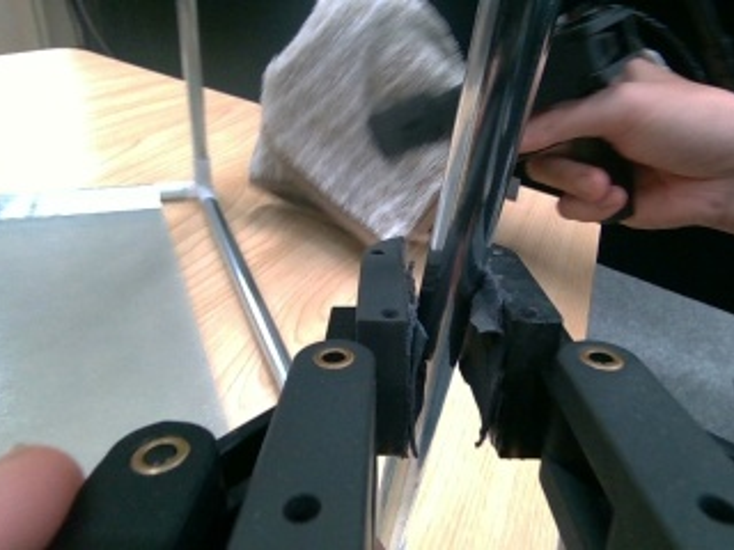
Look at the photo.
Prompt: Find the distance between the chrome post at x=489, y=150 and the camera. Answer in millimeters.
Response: Maybe 78 mm.

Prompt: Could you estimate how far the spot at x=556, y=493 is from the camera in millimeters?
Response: 72 mm.

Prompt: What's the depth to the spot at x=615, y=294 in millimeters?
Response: The depth is 1548 mm.

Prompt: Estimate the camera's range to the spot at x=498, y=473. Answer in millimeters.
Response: It's about 194 mm away.

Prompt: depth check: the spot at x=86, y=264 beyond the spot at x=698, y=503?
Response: yes

